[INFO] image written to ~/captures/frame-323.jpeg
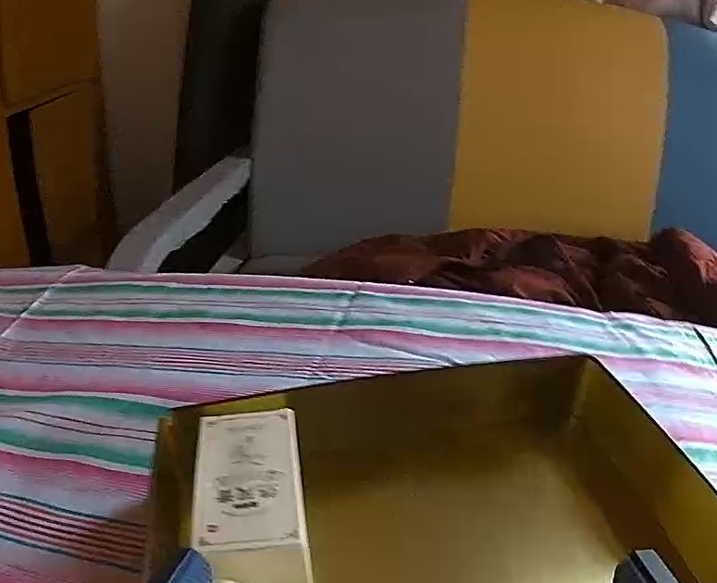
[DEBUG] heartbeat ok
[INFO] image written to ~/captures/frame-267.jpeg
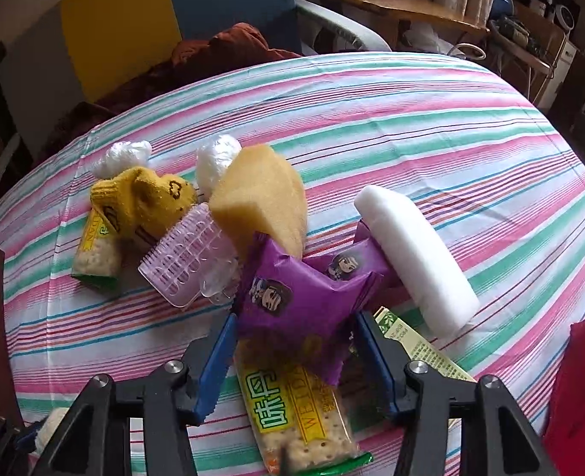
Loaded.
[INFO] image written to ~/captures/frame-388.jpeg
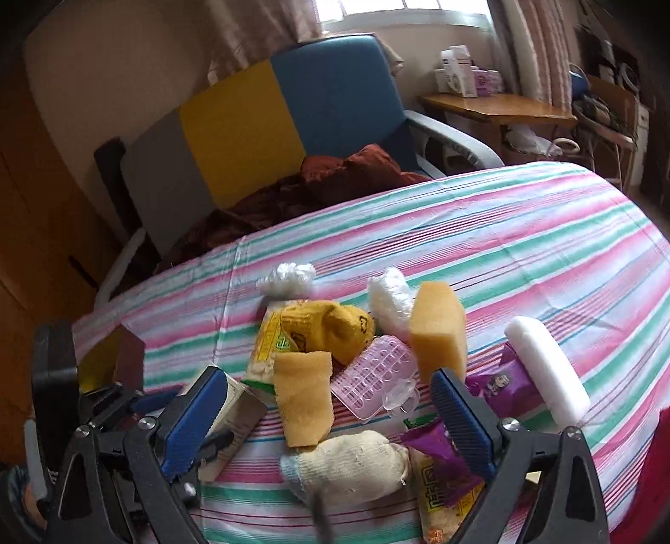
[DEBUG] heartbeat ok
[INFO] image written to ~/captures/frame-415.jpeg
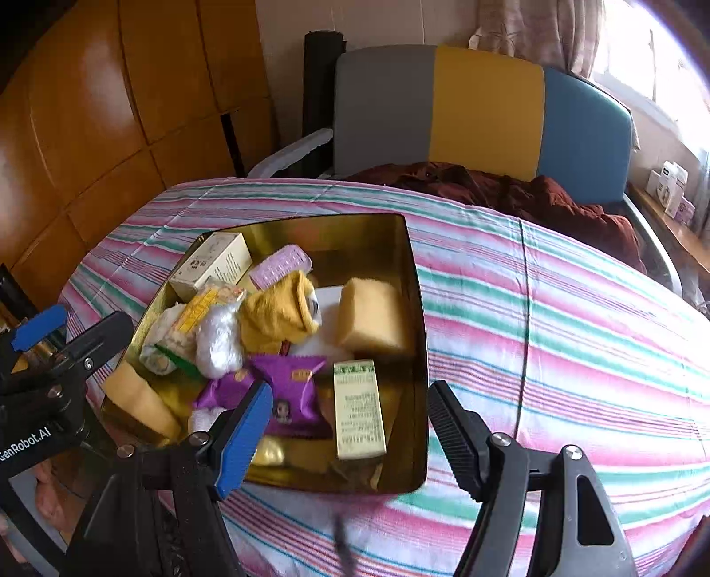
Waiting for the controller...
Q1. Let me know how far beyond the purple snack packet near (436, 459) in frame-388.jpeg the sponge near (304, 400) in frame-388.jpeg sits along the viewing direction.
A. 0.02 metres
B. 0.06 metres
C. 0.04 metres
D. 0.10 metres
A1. C

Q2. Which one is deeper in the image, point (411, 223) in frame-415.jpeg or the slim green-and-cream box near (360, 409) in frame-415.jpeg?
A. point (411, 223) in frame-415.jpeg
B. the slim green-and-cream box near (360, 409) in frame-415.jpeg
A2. A

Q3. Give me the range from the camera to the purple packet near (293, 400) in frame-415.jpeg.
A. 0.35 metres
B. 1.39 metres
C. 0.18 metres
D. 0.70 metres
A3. C

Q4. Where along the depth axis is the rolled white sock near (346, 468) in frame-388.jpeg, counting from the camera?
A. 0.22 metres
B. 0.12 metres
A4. B

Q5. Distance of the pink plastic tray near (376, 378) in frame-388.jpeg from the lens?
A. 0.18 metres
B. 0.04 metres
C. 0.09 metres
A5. A

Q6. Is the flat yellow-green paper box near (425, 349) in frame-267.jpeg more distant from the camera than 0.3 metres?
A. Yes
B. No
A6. B

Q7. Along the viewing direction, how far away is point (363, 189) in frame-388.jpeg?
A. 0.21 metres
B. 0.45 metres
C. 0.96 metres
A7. B

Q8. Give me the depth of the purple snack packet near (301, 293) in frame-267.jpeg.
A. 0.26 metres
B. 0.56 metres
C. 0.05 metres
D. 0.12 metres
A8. D

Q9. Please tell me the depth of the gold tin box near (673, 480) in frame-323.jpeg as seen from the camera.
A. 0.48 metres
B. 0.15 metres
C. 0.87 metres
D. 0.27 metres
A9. D

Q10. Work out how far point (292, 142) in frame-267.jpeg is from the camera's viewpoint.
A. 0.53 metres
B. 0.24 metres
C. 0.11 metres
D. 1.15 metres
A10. B

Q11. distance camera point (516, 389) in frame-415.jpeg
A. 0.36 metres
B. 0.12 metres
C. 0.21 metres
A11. C

